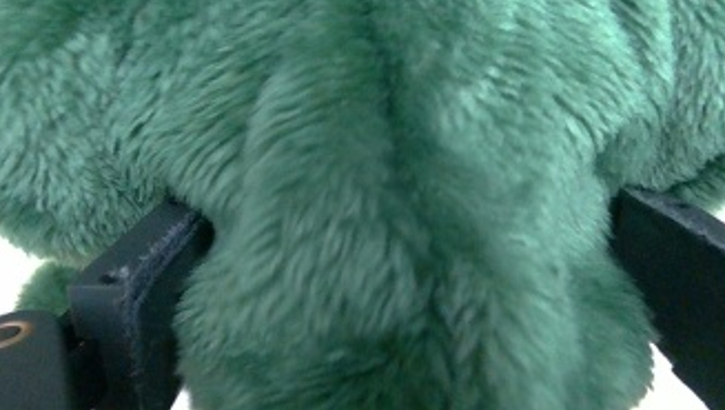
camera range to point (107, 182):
8.2 cm
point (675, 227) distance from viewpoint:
7.6 cm
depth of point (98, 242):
8.5 cm
